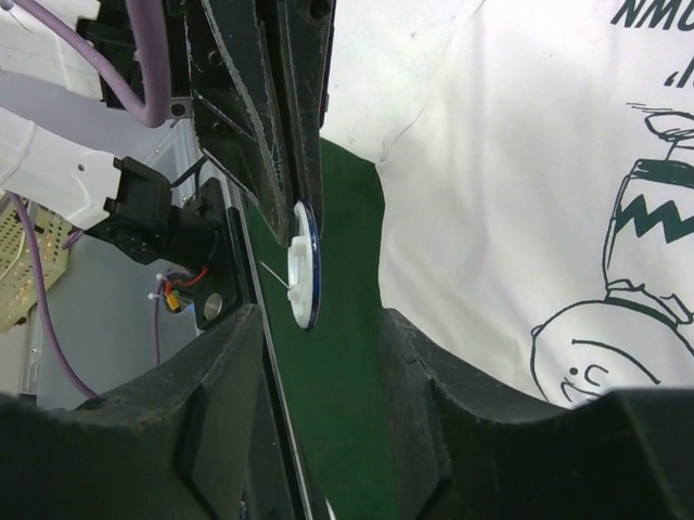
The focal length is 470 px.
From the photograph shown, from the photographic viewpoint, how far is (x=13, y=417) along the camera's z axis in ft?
0.114

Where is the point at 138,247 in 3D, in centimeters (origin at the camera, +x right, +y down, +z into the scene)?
(-21.8, -1.3, 48.1)

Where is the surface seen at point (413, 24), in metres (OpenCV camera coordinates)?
(0.067, -0.237, 0.473)

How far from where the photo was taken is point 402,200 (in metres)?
0.401

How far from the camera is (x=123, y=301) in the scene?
0.676m

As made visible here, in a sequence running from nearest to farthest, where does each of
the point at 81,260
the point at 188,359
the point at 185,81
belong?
the point at 188,359 < the point at 185,81 < the point at 81,260

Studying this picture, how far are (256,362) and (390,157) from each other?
1.064ft

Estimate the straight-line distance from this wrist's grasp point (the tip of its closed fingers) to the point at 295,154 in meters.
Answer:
0.058

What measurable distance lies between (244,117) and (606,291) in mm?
237

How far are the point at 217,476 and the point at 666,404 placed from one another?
3.04 inches

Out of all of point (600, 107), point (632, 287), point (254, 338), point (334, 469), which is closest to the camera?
point (254, 338)

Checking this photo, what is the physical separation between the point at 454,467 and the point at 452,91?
0.397 meters

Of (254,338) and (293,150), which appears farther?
(293,150)

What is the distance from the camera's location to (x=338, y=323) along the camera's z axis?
1.346 ft

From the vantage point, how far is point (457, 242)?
1.181ft

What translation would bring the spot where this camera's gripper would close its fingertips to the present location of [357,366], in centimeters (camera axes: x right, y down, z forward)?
(1.7, 6.9, 23.4)

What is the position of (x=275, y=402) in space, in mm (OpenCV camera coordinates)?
(-65, 131, 430)

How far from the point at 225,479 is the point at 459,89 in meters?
0.389

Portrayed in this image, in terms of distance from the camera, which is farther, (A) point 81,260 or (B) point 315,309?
(A) point 81,260

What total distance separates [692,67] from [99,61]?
356mm

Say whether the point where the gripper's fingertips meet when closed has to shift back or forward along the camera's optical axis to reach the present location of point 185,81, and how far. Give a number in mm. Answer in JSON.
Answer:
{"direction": "forward", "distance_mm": 51}

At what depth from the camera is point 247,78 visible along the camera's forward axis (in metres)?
0.158

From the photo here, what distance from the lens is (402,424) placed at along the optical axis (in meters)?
0.102

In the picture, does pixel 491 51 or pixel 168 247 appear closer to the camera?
pixel 491 51

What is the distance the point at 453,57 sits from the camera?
425mm

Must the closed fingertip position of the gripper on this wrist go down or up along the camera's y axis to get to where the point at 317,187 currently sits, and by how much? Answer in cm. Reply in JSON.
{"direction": "up", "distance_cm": 4.3}

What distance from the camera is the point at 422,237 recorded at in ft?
1.242
